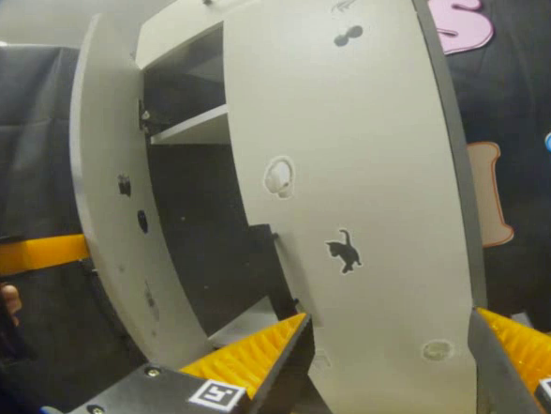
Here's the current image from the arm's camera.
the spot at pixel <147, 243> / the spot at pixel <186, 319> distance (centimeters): 18.3
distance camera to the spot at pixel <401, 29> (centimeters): 25.3
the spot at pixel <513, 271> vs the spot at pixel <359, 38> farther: spot at pixel <513, 271>
